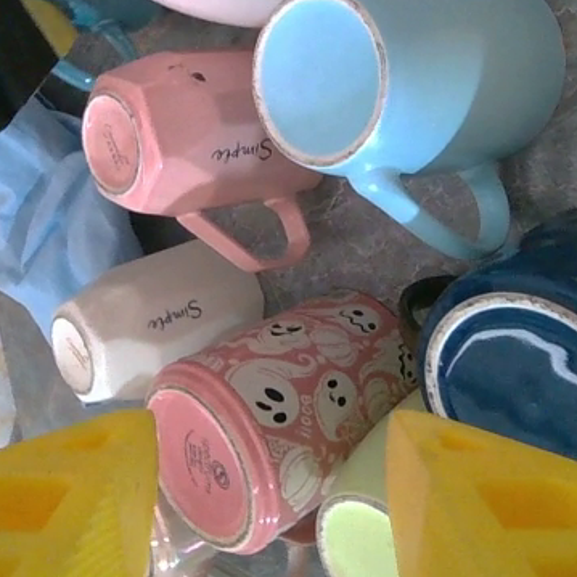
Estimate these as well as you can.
Keeping the gripper fixed, to line up with it the light blue mug seen at (410, 63) would have to be pushed in this view to the left.
Direction to move the gripper sideways, toward the navy mug seen at (571, 336): right.
best vertical move in the frame to get closer to the light blue mug seen at (410, 63): up
